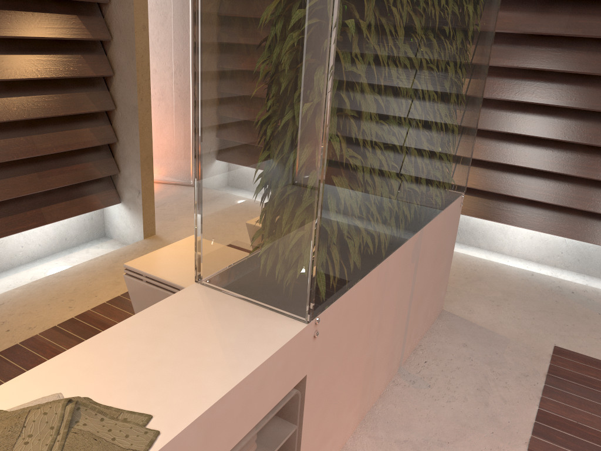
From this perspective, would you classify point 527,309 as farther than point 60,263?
No

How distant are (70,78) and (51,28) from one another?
11.7 inches

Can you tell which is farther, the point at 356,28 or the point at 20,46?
the point at 20,46

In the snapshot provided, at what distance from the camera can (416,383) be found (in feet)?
6.68

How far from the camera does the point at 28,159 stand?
2.70 m

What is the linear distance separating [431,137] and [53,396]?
1.34 meters

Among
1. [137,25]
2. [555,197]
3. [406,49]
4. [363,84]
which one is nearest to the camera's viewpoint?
[363,84]

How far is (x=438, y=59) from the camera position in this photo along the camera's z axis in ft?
5.24

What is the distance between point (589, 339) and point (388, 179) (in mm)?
1599

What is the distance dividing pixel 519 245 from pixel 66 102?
9.52ft

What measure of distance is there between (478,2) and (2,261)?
2.63 metres

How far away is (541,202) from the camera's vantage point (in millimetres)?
3241

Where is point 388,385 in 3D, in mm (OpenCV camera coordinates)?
(341, 617, 2009)

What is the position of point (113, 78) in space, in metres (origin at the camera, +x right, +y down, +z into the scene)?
(-1.06, -0.83, 2.95)

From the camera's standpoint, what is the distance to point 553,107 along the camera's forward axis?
3068 millimetres

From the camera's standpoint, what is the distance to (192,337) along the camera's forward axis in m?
1.15

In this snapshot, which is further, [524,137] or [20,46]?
[524,137]

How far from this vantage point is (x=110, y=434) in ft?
2.79

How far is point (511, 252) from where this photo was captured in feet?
11.5

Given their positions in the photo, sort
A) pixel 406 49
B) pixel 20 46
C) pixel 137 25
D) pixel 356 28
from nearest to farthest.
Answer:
pixel 356 28
pixel 406 49
pixel 20 46
pixel 137 25

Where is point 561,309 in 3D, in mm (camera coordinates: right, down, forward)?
(1354, 433, 2695)

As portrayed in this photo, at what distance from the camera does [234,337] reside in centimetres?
116

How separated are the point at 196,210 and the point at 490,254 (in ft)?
8.86
